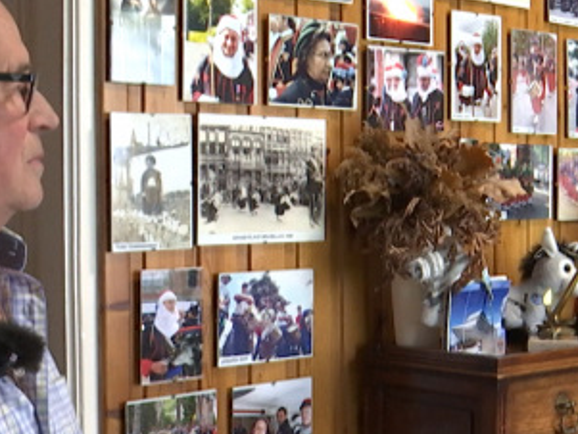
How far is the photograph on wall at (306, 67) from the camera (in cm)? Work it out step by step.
Edges: (311, 19), (311, 108)
True size: about 14.7 cm
Apparent size = 108 - 19 = 89 px
Focal length: about 1320 px
Depth = focal length * true size / apparent size = 1320 * 14.7 / 89 = 218.0 cm
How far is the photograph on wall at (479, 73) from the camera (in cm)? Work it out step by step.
Edges: (476, 13), (476, 122)
True size: about 20.6 cm
Apparent size = 122 - 13 = 109 px
Depth = focal length * true size / apparent size = 1320 * 20.6 / 109 = 249.5 cm
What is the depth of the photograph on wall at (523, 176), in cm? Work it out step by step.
Edges: (520, 144), (520, 220)
True size: about 15.1 cm
Apparent size = 220 - 144 = 76 px
Depth = focal length * true size / apparent size = 1320 * 15.1 / 76 = 262.3 cm
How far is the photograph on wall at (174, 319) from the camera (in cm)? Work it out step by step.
Edges: (170, 268), (171, 382)
True size: about 17.0 cm
Apparent size = sqrt((171 - 170)^2 + (382 - 268)^2) = 114 px
Depth = focal length * true size / apparent size = 1320 * 17.0 / 114 = 196.8 cm
